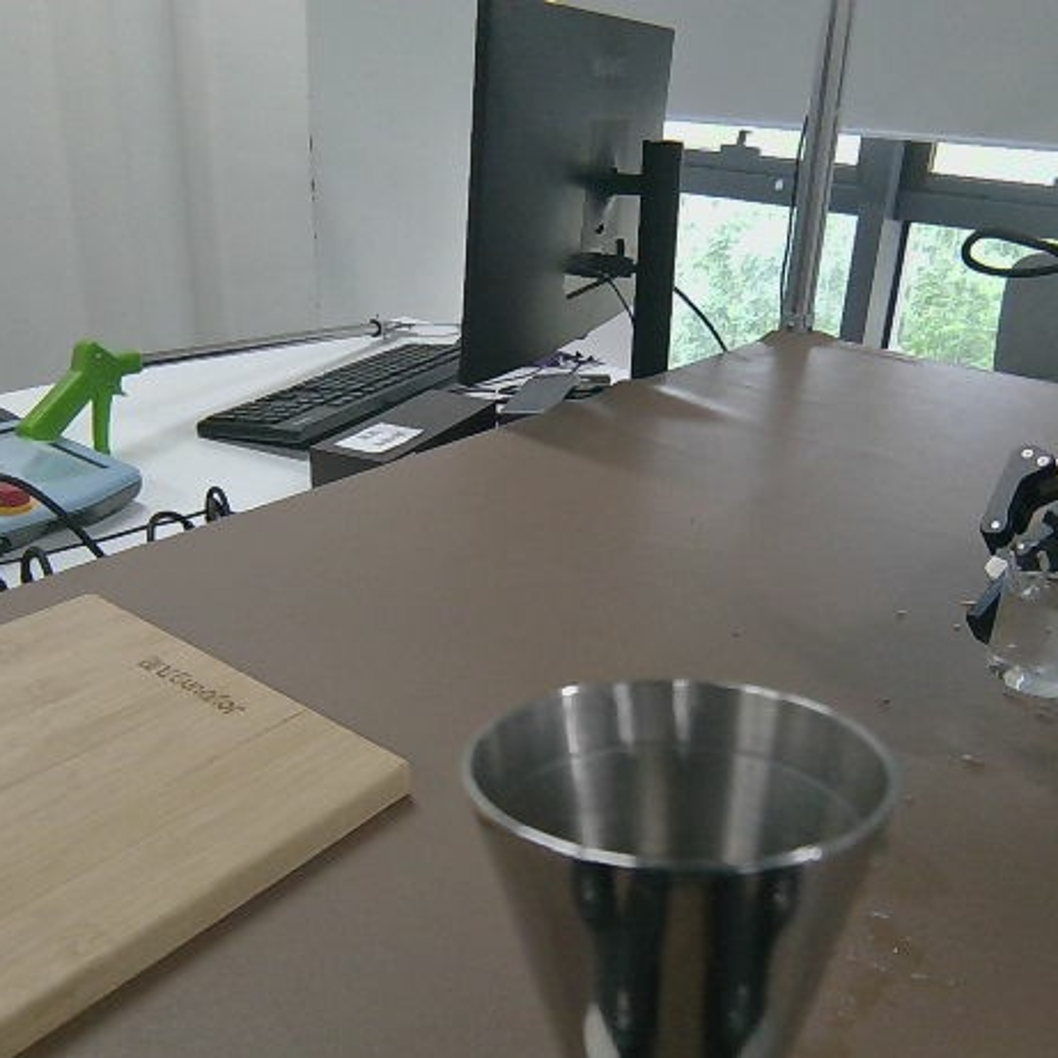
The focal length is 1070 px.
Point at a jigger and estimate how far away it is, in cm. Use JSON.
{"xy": [680, 827], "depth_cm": 22.3}
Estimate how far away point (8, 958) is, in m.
0.346
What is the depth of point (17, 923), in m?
0.360
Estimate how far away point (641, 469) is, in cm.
87.0
